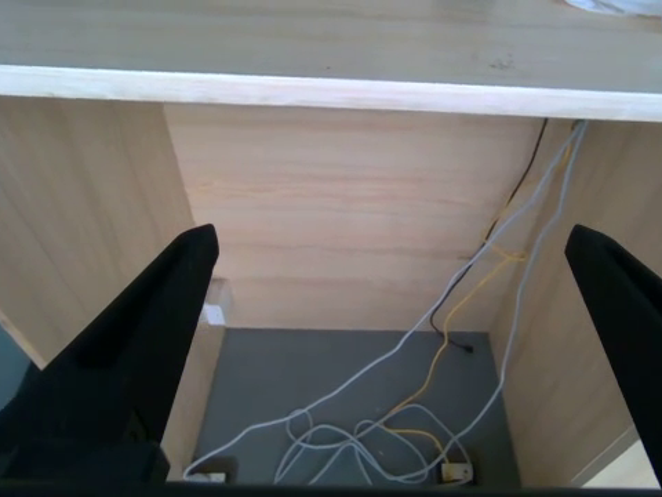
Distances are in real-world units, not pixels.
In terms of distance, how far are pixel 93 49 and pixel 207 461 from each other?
1027mm

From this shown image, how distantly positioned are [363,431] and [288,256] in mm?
468

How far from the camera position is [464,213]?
98.8 cm

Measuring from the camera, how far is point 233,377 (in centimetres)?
122.3

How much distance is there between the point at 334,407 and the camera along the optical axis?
3.792 feet

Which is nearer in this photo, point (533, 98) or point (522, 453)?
point (533, 98)

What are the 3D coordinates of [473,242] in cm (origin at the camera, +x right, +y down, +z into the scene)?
(33.6, -1.3, 104.5)

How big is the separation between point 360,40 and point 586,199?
64.6cm

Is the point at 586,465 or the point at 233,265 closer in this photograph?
the point at 586,465

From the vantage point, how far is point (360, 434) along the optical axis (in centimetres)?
111.1

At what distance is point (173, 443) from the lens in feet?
3.167

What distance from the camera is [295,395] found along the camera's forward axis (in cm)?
118.1

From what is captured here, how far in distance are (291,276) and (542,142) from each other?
651 mm

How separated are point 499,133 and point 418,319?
1.939ft

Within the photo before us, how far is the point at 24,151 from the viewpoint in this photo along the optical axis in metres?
0.512

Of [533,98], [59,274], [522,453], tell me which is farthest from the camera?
[522,453]

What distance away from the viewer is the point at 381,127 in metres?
0.861

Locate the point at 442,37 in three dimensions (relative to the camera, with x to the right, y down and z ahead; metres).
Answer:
(0.079, -0.147, 0.317)

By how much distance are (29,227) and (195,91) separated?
14.41 inches

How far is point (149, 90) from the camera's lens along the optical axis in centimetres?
26.4

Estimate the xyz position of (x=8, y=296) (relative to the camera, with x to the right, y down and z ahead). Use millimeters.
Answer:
(-331, 50, 494)

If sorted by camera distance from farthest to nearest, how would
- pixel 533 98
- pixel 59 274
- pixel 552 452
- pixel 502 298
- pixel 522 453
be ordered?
pixel 502 298
pixel 522 453
pixel 552 452
pixel 59 274
pixel 533 98
